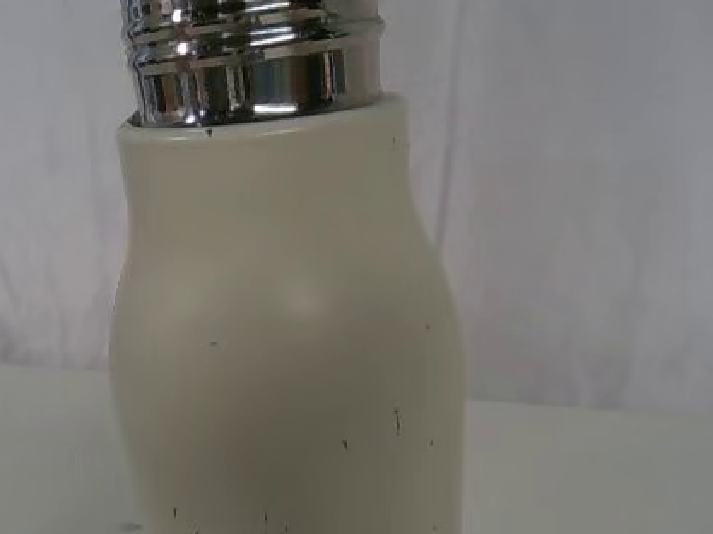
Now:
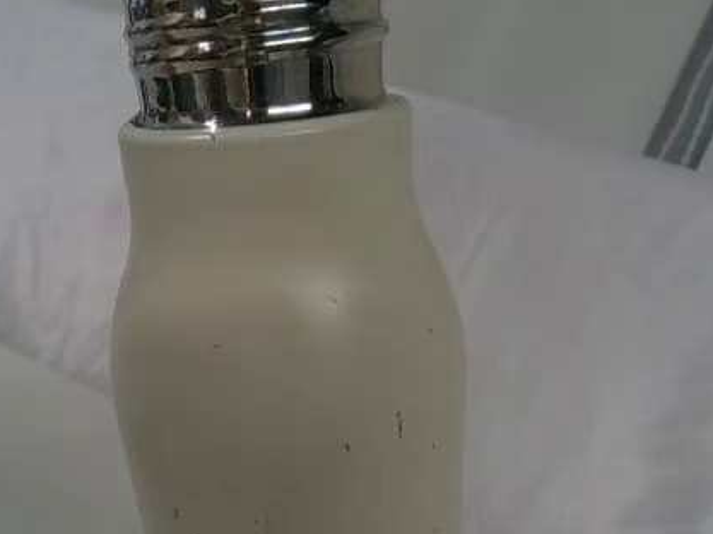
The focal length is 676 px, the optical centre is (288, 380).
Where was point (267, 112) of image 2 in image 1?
moved
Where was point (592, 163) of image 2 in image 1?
out of view
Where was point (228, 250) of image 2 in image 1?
moved
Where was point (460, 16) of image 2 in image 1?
out of view
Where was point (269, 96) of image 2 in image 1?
moved
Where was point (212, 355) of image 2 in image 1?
moved
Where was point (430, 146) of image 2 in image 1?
out of view
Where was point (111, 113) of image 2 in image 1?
[4, 67]
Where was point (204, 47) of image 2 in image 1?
moved
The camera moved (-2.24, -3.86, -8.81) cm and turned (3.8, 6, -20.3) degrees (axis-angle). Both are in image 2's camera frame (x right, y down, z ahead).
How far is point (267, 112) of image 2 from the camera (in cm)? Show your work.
Match in image 1: it moved, so can't triangulate
Estimated depth ≈ 10.1 cm
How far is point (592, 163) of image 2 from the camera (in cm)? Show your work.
Match in image 1: out of view, so can't triangulate
Estimated depth ≈ 47.0 cm
